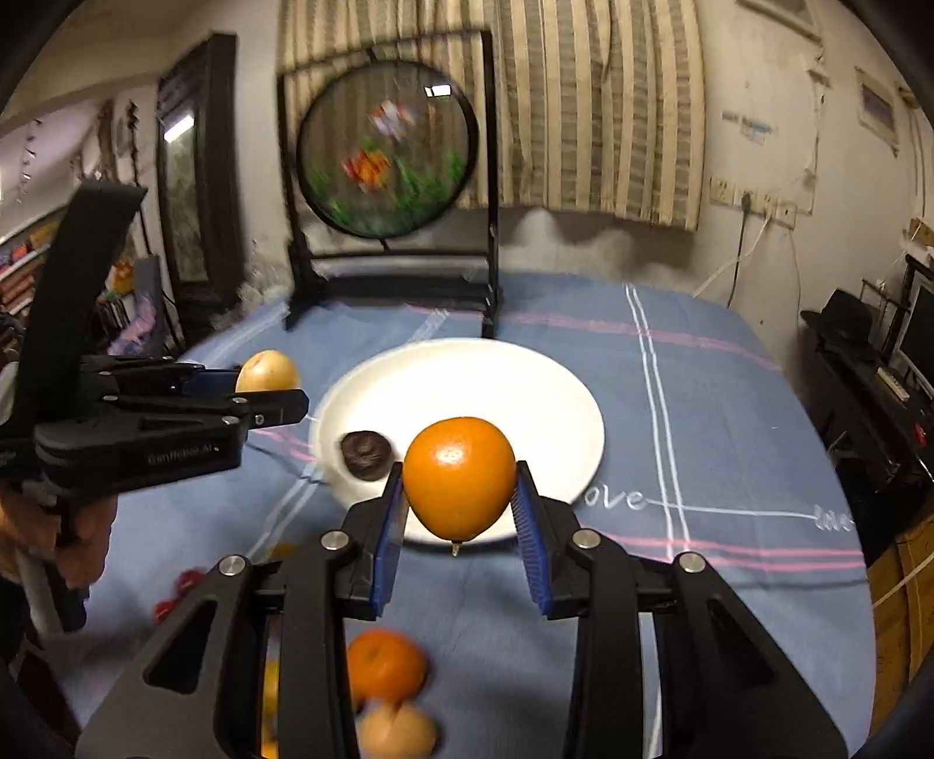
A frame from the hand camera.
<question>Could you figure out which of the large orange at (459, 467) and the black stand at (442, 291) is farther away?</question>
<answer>My answer is the black stand.</answer>
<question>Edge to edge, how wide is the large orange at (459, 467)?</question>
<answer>I'd put it at 4 centimeters.</answer>
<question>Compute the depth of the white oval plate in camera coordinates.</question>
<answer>It's 38 centimeters away.</answer>
